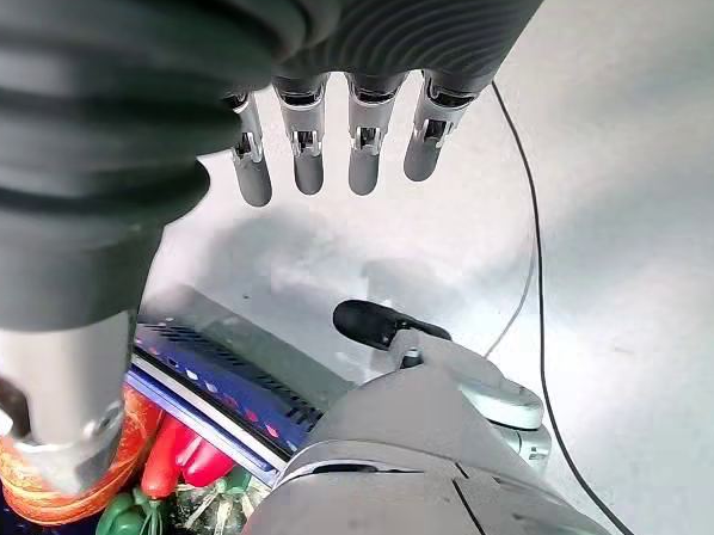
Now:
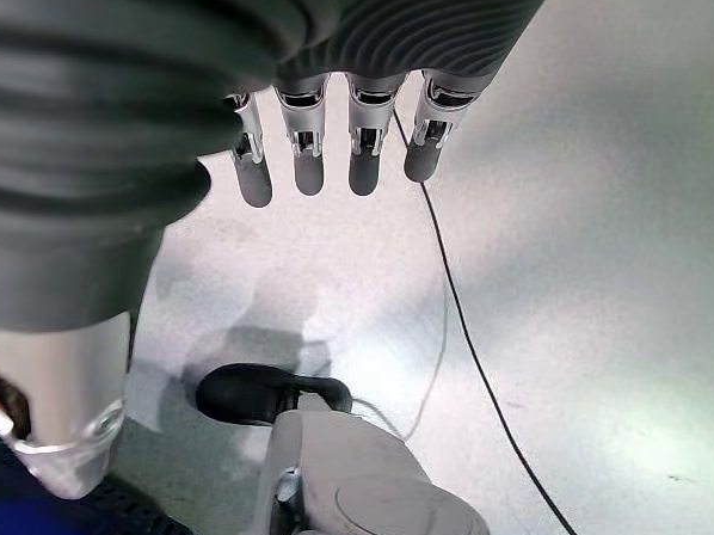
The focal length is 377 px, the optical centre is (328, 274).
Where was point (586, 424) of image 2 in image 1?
[704, 371]
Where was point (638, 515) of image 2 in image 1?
out of view
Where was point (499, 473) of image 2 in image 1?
[603, 413]
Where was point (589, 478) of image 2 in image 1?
[705, 423]
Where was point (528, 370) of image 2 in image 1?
[636, 319]
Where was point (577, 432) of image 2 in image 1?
[692, 379]
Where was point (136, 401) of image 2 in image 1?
[289, 343]
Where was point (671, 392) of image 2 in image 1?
out of view
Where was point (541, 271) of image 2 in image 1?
[652, 221]
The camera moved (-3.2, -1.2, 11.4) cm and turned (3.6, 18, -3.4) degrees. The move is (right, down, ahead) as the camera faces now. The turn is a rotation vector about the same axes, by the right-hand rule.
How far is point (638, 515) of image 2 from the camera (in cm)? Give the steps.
In image 1: out of view, so can't triangulate
Depth ≈ 50.4 cm
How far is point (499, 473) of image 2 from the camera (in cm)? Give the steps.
In image 1: (603, 413)
Lens distortion: small
Corrected for the turn = (603, 413) rotated by (-3.6, -18, 3.4) degrees = (448, 428)
Parallax in x = 448 - 499 = -51 px
Pixels from centre = 448 - 328 = 120 px
Depth = (focal length · move right - pixels from centre · move ahead) / parallax = (377 · (-3.2) - 120 · 11.4) / (-51) = (-1206.4 - 1368) / (-51) = -2574.4 / (-51) = 50.5 cm
